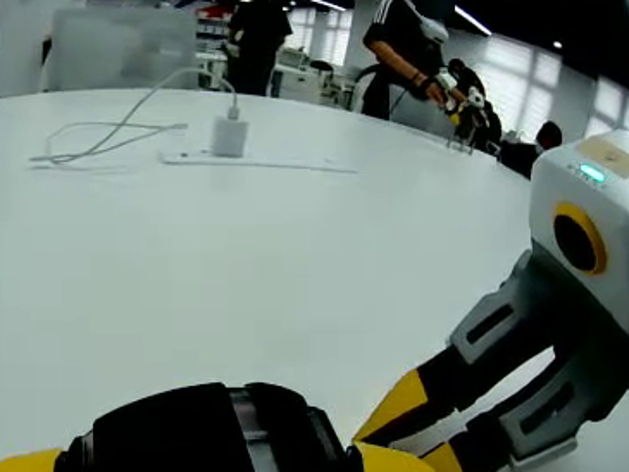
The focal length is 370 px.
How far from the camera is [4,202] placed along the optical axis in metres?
0.26

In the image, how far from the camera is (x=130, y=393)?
0.495 ft

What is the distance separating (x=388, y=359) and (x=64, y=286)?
225 mm

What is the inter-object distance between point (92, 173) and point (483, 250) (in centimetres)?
50.6

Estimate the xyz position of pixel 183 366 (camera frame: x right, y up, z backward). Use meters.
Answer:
(-0.069, -0.070, -0.178)

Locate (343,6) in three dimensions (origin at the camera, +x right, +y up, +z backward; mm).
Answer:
(794, 4113, -5646)

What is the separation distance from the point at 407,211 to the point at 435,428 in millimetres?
344

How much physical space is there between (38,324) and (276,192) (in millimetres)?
301

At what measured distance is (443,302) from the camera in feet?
1.05

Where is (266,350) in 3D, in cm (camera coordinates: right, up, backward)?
(-2.7, -6.8, -20.8)

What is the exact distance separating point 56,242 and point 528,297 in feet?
1.03

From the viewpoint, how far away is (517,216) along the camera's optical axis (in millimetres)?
743

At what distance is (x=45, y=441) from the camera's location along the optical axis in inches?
4.33

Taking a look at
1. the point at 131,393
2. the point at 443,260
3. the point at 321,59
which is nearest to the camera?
the point at 131,393

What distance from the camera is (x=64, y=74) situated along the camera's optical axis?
777 mm

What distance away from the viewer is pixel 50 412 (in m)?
0.12

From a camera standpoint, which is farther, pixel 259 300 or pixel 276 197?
pixel 276 197

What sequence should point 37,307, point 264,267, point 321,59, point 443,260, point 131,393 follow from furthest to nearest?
1. point 321,59
2. point 443,260
3. point 264,267
4. point 37,307
5. point 131,393

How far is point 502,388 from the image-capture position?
0.796 feet

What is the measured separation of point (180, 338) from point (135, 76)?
969mm

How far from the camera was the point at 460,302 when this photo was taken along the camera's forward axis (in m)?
0.33

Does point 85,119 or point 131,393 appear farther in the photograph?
point 85,119

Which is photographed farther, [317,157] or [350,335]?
[317,157]
